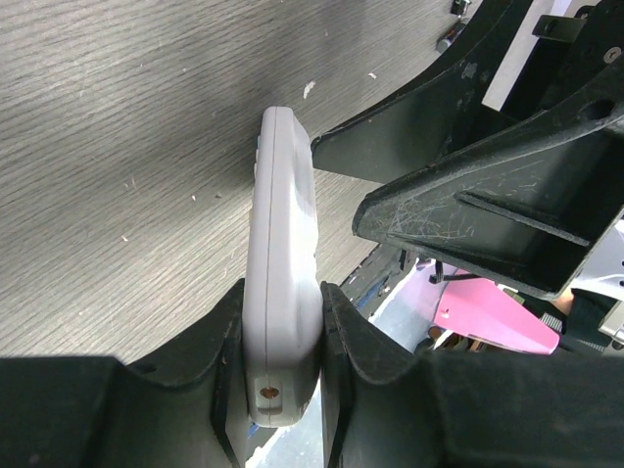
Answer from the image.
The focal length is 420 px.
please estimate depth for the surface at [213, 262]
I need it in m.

I'd estimate 0.21 m.

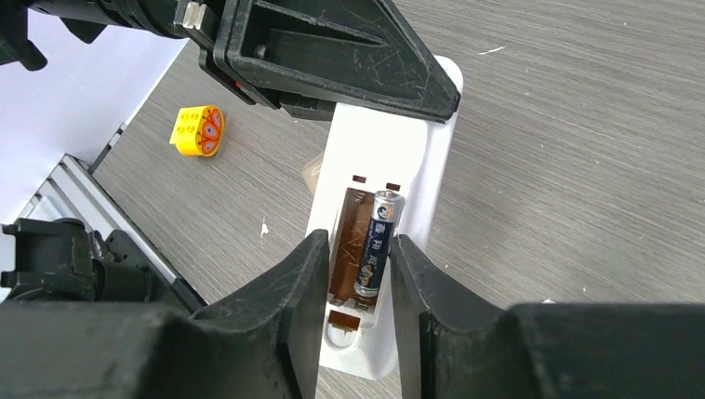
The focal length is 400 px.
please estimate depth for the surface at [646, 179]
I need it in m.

I'd estimate 0.30 m.

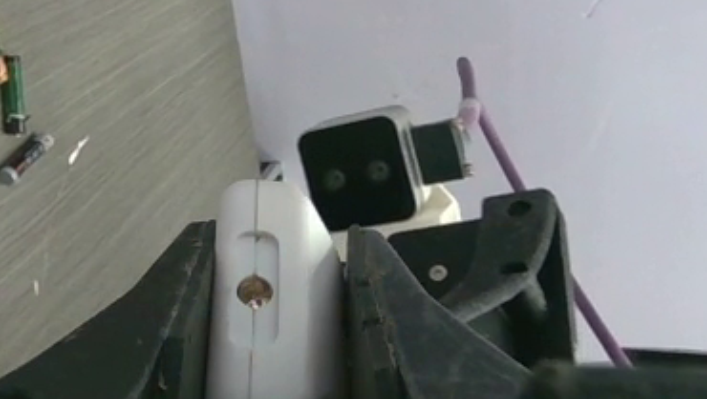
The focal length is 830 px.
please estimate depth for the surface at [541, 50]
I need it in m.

I'd estimate 0.73 m.

